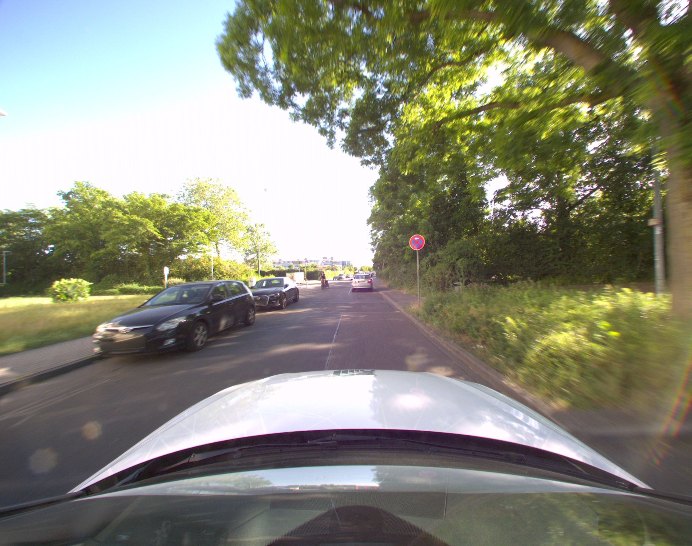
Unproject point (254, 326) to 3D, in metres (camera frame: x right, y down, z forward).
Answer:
(-2.93, 1.65, 7.85)

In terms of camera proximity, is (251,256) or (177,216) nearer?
(177,216)

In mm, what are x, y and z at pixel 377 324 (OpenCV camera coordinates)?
(798, 1542, 7650)

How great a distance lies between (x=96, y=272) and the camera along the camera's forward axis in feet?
99.1

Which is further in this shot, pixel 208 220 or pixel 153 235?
pixel 208 220

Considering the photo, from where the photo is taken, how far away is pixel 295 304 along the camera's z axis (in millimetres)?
13231

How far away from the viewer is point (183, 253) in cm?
2935

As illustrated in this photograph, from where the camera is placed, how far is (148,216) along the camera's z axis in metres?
27.1

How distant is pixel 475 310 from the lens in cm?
561

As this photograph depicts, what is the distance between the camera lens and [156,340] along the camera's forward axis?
15.9 feet

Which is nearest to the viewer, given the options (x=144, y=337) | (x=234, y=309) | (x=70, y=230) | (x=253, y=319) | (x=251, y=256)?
(x=144, y=337)

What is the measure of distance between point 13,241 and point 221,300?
131 feet

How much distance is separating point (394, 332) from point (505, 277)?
12.6 metres

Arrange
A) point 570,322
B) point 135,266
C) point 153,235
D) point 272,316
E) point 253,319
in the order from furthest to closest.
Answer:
point 135,266 > point 153,235 > point 272,316 > point 253,319 > point 570,322

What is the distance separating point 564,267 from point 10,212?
175ft

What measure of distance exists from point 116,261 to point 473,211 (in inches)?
1669

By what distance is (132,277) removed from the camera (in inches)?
1245

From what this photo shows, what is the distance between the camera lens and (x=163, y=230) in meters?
27.4

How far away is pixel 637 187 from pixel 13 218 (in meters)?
55.7

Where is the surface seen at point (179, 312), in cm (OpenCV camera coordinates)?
(-348, 82, 525)

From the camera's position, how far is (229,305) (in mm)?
6819

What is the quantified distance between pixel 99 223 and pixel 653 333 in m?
41.5

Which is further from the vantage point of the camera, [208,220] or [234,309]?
[208,220]
